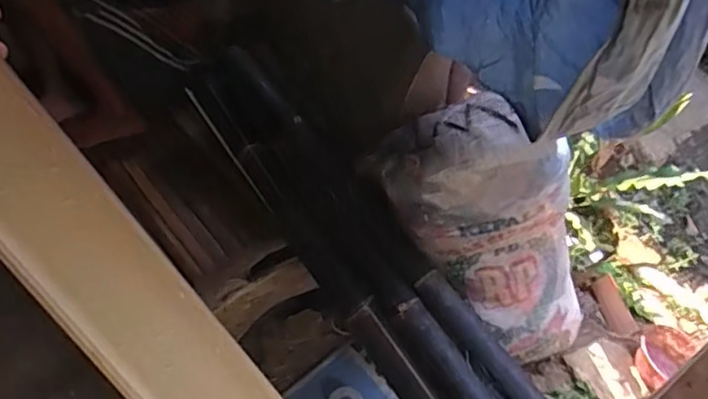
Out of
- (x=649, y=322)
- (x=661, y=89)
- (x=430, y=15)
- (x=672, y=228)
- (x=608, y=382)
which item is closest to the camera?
(x=661, y=89)

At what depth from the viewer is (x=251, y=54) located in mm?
1540

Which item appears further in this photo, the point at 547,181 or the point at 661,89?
the point at 547,181

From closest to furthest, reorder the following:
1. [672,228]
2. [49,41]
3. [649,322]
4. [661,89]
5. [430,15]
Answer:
1. [661,89]
2. [430,15]
3. [49,41]
4. [649,322]
5. [672,228]

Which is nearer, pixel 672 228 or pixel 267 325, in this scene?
pixel 267 325

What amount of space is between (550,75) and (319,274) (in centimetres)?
80.4

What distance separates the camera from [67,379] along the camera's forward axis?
1.494 metres

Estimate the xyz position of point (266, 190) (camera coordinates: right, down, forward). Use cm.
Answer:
(-21.3, -2.3, 149.9)

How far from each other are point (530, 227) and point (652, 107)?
39.0cm

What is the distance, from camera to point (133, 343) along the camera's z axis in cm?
39.7

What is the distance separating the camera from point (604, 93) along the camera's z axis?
0.885 meters

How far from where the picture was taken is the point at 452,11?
1.109m

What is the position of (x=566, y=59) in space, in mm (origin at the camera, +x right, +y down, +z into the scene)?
(328, -216, 950)

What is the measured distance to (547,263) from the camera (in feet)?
4.576

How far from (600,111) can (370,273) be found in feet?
2.584

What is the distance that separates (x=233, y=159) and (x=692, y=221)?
5.500ft

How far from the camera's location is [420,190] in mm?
1177

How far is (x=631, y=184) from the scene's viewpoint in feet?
4.981

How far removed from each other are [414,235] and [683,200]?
1.444m

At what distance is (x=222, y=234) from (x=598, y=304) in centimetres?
107.4

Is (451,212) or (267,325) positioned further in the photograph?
(267,325)

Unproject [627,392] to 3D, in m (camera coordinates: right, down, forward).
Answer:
(0.706, 0.500, 1.594)

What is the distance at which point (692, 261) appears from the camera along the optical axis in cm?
209.1
